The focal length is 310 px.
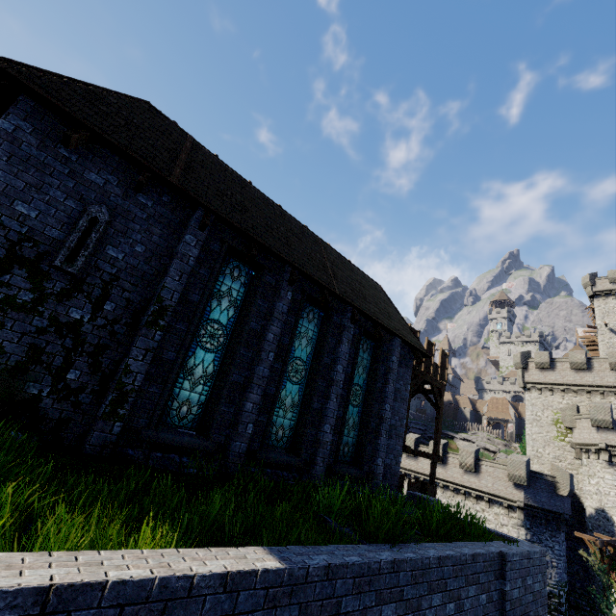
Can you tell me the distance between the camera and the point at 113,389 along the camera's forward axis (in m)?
6.16

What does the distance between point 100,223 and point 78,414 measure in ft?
12.9

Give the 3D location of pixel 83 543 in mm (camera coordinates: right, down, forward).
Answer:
(-2497, 2615, 3422)

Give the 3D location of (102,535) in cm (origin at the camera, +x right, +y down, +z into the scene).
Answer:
(-244, 271, 366)

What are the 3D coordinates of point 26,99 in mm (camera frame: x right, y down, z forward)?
(-5602, -4147, 6129)

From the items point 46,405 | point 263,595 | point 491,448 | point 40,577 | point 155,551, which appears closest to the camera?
point 40,577

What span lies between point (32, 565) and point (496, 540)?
10.8 meters

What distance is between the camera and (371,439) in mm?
11398

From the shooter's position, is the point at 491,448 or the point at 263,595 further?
the point at 491,448

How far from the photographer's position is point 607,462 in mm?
25625

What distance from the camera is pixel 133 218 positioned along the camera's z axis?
715cm

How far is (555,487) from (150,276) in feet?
110

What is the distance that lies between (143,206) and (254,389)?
529 centimetres

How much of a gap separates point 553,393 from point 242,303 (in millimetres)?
37958

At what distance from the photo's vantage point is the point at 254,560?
3463mm

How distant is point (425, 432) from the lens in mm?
66438

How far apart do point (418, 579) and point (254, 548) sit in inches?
127

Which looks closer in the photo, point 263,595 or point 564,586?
point 263,595

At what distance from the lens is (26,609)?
215 centimetres

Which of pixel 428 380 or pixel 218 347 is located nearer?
pixel 218 347

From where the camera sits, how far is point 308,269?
33.4 ft

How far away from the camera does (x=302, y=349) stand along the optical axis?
1006 cm

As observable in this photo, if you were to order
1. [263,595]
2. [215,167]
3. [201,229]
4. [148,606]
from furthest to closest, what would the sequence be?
[215,167] > [201,229] > [263,595] > [148,606]
